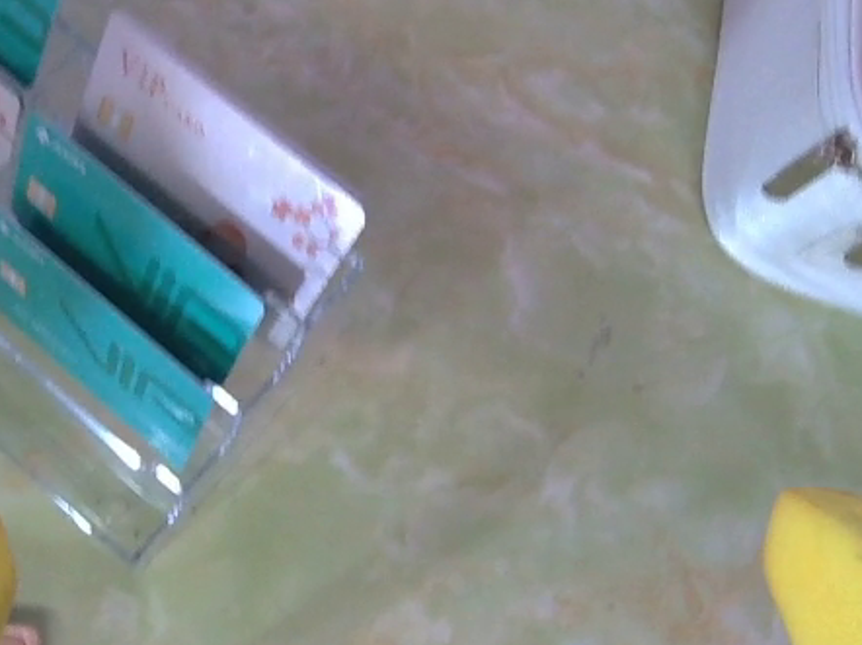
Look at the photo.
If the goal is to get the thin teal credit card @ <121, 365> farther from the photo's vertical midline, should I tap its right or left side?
right
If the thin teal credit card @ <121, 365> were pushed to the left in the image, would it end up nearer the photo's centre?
no
